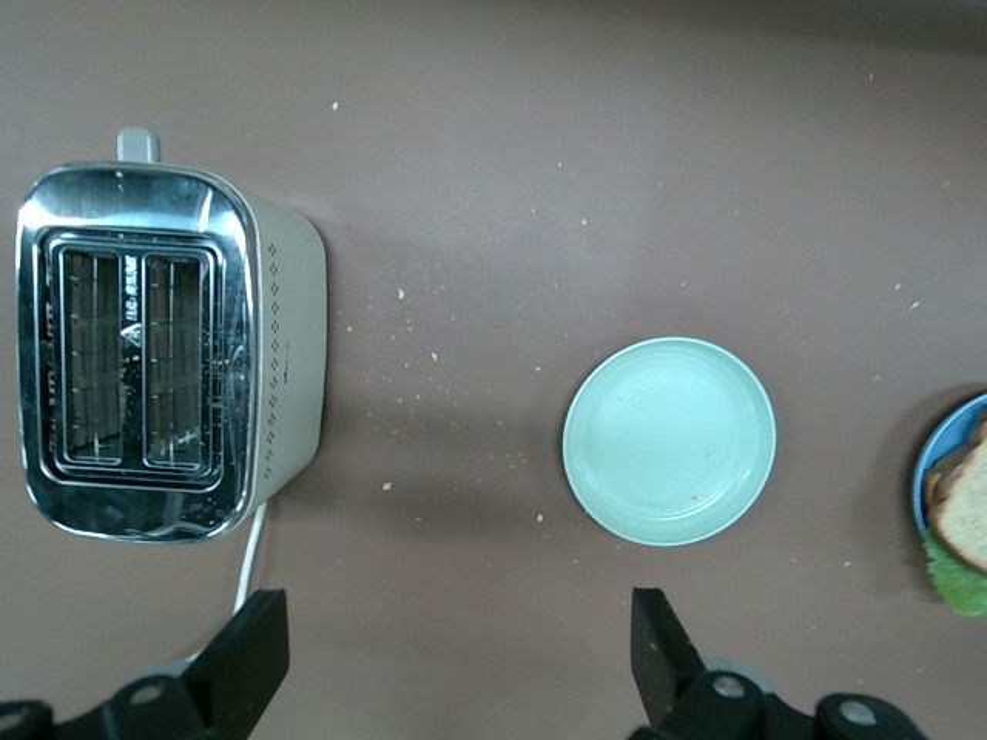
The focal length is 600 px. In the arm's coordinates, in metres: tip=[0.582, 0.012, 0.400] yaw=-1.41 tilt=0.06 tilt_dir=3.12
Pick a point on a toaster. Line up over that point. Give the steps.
Toaster: pixel (173, 285)
Spot straight below the gripper: (493, 379)
Offset right in the image ≈ -0.209 m
Offset up in the image ≈ 0.091 m
Image right, in the arm's axes = (cos(yaw), sin(yaw)) = (cos(-1.41), sin(-1.41)) = (0.160, -0.987)
Image up, in the arm's axes = (-sin(yaw), cos(yaw)) = (0.987, 0.160)
Move = offset right · image right + offset up · image up = -0.209 · (0.160, -0.987) + 0.091 · (0.987, 0.160) = (0.056, 0.221) m
Goal = tip + move = (0.582, 0.012) + (0.056, 0.221) = (0.638, 0.233) m
Distance to move = √(0.056² + 0.221²) = 0.228 m
Already lined up (within 0.02 m)? 0.228 ≥ 0.02, so no
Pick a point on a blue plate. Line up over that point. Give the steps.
Blue plate: pixel (670, 423)
Spot straight below the gripper: (493, 379)
Offset right in the image ≈ 0.167 m
Offset up in the image ≈ -0.045 m
Image right, in the arm's axes = (cos(yaw), sin(yaw)) = (cos(-1.41), sin(-1.41)) = (0.160, -0.987)
Image up, in the arm's axes = (-sin(yaw), cos(yaw)) = (0.987, 0.160)
Move = offset right · image right + offset up · image up = 0.167 · (0.160, -0.987) + (-0.045) · (0.987, 0.160) = (-0.018, -0.172) m
Goal = tip + move = (0.582, 0.012) + (-0.018, -0.172) = (0.564, -0.160) m
Distance to move = √((-0.018)² + (-0.172)²) = 0.173 m
Already lined up (within 0.02 m)? 0.173 ≥ 0.02, so no
